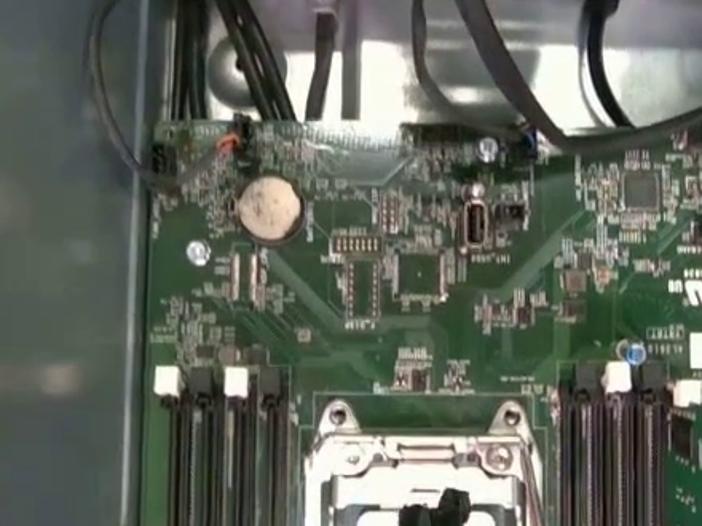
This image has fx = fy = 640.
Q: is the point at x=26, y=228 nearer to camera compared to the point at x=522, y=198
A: yes
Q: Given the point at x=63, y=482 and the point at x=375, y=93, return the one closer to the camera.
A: the point at x=63, y=482
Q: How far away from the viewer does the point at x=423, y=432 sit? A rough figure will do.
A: 202 millimeters
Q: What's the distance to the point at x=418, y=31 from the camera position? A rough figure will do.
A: 230 millimeters
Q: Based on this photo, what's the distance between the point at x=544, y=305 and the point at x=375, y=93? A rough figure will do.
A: 96 millimeters
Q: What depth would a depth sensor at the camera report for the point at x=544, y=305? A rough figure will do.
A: 206 millimeters
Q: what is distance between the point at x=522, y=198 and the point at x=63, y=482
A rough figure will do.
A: 159 millimeters
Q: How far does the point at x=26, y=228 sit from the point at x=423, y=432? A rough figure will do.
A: 128 millimeters
